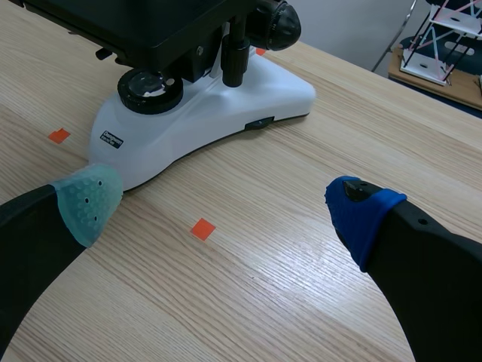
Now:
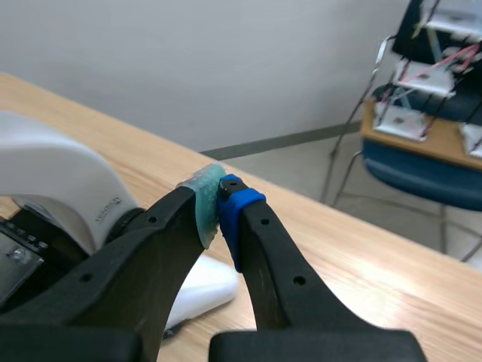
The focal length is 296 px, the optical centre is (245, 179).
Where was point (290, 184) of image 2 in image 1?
hidden
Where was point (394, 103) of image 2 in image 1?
[419, 52]
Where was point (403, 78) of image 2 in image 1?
[436, 18]
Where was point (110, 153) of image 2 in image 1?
hidden
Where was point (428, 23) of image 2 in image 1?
out of view
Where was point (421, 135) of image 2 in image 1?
[443, 79]
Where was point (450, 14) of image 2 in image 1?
out of view
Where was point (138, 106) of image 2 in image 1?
hidden
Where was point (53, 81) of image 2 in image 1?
out of view
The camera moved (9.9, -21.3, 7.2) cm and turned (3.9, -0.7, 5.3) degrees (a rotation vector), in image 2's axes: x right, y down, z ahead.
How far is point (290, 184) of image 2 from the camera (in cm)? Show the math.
Match in image 1: hidden, so can't triangulate
Depth by eye ≈ 169.0 cm
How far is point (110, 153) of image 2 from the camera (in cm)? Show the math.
Match in image 1: hidden, so can't triangulate
Depth by eye ≈ 50.3 cm
